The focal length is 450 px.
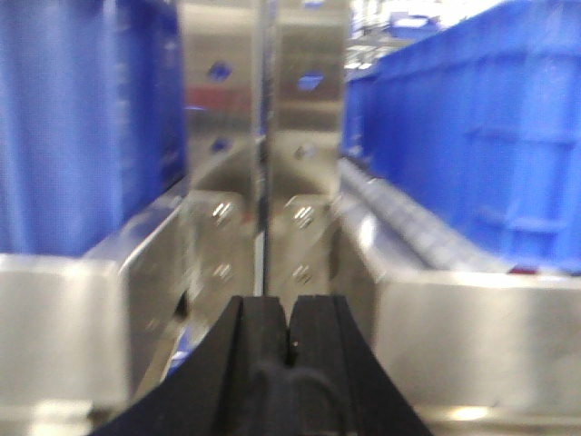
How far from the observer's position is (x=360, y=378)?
7.8cm

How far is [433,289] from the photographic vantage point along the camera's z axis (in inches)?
7.75

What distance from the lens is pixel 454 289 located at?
0.201 metres

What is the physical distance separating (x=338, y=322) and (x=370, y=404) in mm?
26

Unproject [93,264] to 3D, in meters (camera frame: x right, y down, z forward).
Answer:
(-0.080, 0.029, 0.195)

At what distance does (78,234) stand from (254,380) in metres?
0.206

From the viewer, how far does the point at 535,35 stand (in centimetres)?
23.8

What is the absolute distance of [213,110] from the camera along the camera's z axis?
0.926ft

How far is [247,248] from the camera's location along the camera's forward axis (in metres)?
0.325

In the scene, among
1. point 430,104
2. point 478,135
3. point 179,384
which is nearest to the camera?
point 179,384

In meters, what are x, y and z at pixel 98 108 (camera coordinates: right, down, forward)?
(-0.108, -0.054, 0.271)

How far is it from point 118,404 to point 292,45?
217 millimetres

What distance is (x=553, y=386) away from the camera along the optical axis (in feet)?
0.698

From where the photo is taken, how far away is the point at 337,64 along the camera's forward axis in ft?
0.907

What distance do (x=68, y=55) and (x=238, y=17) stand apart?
95mm

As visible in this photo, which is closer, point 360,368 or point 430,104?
point 360,368

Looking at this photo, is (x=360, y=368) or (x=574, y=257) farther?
(x=574, y=257)
